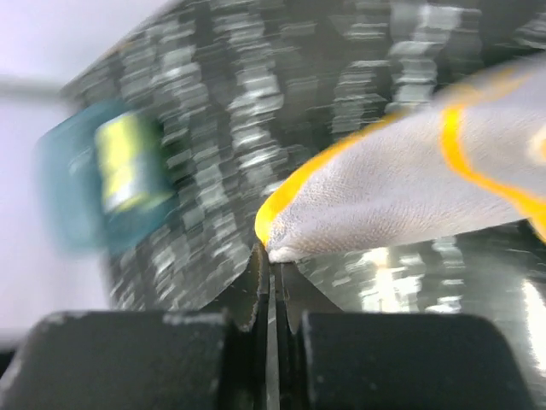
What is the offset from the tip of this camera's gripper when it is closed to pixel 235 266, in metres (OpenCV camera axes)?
(-0.061, 0.067, 0.355)

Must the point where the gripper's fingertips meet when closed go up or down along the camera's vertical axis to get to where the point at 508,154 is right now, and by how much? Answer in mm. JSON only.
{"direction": "up", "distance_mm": 52}

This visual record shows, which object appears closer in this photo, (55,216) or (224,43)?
(224,43)

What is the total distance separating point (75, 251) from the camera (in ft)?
2.427

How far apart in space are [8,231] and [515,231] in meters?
0.849

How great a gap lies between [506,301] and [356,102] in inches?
9.58

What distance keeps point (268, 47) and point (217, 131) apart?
136mm

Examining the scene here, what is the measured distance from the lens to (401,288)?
1.190 feet

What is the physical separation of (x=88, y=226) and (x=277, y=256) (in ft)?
2.466

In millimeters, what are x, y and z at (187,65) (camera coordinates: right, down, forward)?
(-134, -215, 500)

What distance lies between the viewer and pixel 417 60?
1.052 ft

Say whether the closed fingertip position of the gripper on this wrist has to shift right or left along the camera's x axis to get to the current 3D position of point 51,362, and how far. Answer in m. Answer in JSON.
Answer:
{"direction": "left", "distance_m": 0.019}

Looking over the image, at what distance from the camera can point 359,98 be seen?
0.359 meters

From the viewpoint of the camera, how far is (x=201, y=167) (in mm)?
514

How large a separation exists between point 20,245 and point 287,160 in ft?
2.040

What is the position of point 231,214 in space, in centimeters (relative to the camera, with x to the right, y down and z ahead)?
(-6.6, 0.9, 49.2)

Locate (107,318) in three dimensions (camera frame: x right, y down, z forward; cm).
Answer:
(-1.7, 1.1, 3.4)

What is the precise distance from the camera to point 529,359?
303mm

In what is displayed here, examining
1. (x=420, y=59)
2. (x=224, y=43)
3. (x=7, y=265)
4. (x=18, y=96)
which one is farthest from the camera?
(x=18, y=96)

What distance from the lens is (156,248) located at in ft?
2.017

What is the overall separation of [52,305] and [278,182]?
612 millimetres

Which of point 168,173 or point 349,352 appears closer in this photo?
point 349,352

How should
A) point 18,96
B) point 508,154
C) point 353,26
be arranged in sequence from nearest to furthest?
point 508,154, point 353,26, point 18,96

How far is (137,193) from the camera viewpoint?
0.528 metres

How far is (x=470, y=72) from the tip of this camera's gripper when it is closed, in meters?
0.270

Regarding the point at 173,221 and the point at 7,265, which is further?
the point at 7,265

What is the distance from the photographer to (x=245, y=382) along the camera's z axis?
57 mm
